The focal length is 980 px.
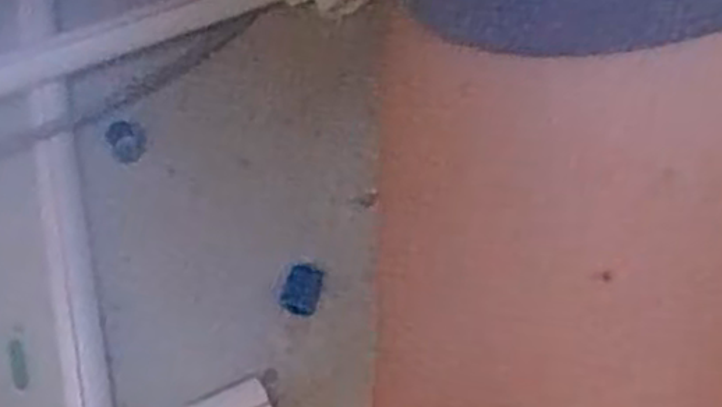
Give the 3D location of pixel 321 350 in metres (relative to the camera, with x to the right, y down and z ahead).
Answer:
(-0.023, 0.079, 0.552)

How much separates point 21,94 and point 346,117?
199mm

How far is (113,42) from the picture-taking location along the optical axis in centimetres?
58.3

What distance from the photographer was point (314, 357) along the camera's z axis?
21.68 inches

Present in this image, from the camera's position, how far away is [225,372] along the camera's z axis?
0.54 m

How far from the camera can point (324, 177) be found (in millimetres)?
595

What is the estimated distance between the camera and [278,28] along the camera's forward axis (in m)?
0.61

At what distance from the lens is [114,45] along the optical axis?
0.58 meters

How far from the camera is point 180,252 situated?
1.856 feet

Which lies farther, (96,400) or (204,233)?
(204,233)

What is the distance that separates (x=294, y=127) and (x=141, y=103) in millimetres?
95

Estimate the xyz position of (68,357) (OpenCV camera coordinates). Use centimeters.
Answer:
(-15.8, 8.4, 52.7)

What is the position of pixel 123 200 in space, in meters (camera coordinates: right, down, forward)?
(-0.139, -0.001, 0.567)

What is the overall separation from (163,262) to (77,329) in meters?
0.06

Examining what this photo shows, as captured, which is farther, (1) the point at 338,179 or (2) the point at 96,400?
(1) the point at 338,179

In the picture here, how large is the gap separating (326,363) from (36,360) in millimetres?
158

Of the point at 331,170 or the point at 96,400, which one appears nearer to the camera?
the point at 96,400

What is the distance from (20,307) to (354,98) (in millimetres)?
236

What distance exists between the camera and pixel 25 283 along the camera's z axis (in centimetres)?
54.1

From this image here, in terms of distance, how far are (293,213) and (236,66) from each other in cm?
9.9

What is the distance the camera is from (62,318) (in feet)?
1.75
